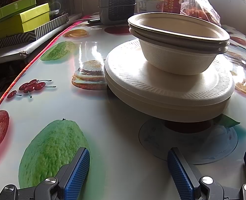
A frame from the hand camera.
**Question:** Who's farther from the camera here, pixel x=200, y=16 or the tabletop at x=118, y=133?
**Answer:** Pixel x=200, y=16

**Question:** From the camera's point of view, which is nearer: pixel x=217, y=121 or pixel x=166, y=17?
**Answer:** Pixel x=217, y=121

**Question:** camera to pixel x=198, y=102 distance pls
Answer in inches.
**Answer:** 5.0in

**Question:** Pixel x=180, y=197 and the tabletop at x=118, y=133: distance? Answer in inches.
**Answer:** 3.2in

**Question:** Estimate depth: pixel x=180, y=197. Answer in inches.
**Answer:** 3.0in

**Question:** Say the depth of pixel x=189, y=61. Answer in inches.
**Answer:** 5.8in

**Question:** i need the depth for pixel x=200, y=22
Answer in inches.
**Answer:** 7.6in

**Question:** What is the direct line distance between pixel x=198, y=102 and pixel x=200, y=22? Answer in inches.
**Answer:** 5.9in

